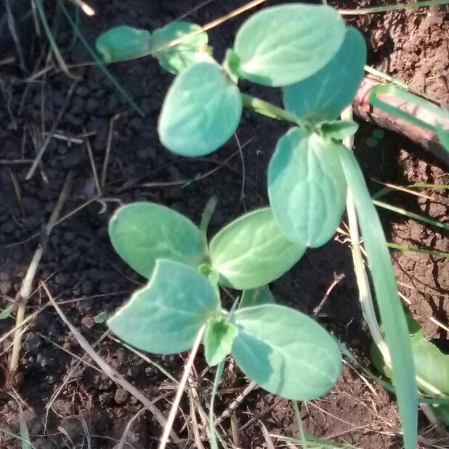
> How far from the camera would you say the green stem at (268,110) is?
About 0.300 meters
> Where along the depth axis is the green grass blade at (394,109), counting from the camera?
About 0.306 meters
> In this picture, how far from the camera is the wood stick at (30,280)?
About 0.339 meters
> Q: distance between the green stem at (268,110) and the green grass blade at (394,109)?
About 0.046 meters
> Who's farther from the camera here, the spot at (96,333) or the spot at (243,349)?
The spot at (96,333)
